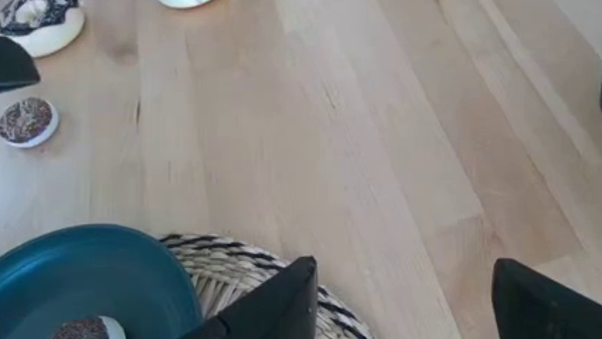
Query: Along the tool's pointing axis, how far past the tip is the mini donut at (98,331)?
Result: The forward distance from the fingertips along the approach axis to the mini donut at (98,331) is 13.5 centimetres.
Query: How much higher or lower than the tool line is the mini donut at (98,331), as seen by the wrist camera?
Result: The tool-frame vertical offset from the gripper line to the mini donut at (98,331) comes out to 10.8 centimetres down.
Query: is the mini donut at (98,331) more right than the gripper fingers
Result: No
